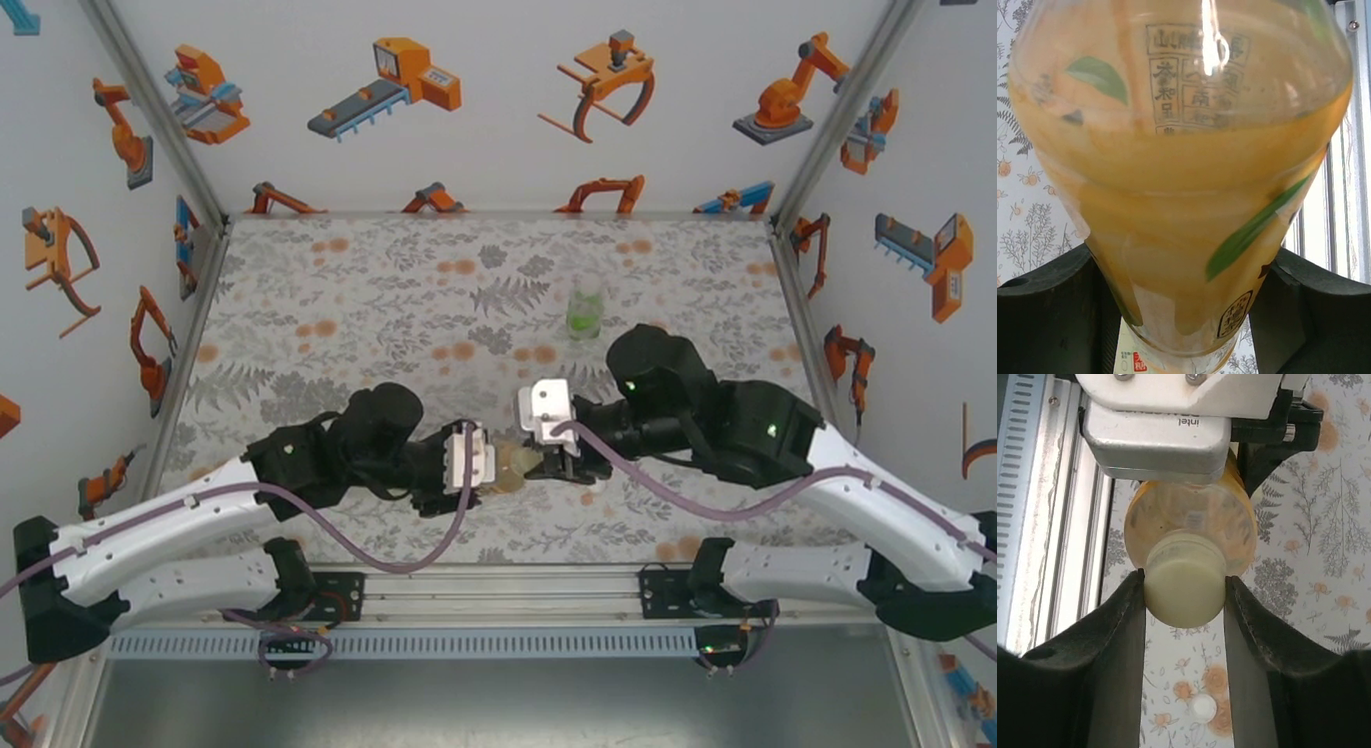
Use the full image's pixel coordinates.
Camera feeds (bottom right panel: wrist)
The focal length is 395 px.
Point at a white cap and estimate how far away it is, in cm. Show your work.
Pixel: (1198, 706)
Endpoints: (1193, 697), (1213, 717)
Span in the image = √((1213 − 1193)² + (717 − 697)²) = 28 px
Actual span ≈ 3.1 cm
Distance from the camera = focal length × actual span / span in the image = 395 × 3.1 / 28 = 43.7 cm
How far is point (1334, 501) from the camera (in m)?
0.50
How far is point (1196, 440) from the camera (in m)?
0.11
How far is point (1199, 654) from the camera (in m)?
0.44
